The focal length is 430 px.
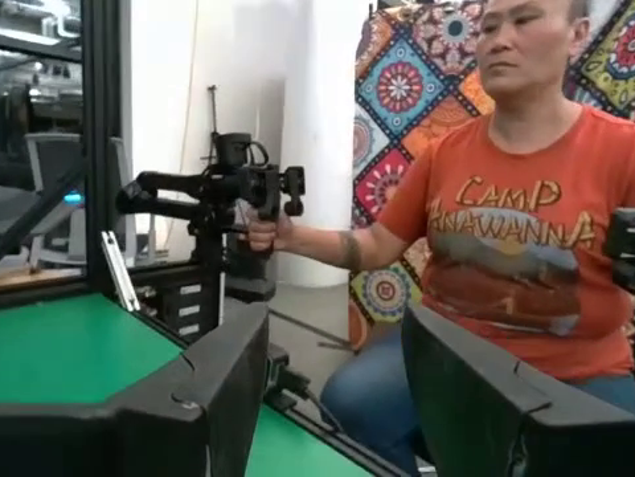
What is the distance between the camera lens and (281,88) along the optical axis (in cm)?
357.7

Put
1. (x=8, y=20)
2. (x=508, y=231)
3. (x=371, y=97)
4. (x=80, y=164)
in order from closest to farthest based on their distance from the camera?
(x=80, y=164), (x=508, y=231), (x=371, y=97), (x=8, y=20)

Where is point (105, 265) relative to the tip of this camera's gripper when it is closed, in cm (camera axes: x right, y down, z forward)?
(-37.6, 2.7, 62.0)

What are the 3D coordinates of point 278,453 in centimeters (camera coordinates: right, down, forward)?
(-3.6, 19.6, 38.5)

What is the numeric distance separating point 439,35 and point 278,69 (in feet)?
7.026

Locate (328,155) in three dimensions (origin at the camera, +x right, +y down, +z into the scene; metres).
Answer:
(0.083, -0.637, 3.328)

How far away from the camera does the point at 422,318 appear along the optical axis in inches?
3.65

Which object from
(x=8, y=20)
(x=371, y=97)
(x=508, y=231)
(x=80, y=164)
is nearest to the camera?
(x=80, y=164)

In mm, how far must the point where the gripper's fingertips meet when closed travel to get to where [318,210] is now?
3334

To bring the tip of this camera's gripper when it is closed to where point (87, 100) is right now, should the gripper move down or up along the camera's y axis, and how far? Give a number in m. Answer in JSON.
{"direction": "up", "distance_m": 0.243}

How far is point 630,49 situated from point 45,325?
5.570 ft

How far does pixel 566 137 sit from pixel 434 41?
1088mm

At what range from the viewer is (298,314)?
293.9 centimetres

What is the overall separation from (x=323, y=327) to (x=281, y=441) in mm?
2371

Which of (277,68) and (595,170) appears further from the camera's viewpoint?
(277,68)

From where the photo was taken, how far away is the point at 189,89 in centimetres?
339.4

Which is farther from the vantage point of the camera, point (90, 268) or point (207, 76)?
point (207, 76)

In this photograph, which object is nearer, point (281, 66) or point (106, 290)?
point (106, 290)

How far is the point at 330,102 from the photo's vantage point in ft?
10.734

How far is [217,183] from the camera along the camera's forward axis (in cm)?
86.5

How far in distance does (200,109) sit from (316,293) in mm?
1762

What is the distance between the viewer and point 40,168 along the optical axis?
2068mm

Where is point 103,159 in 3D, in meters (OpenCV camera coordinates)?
(-0.359, -0.132, 0.703)

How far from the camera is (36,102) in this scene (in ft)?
10.625

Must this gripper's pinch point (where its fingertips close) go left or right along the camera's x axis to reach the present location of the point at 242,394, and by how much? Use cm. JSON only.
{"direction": "left", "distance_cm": 1.8}

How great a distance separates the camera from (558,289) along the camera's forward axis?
735mm

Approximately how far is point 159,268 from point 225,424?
2.811 ft
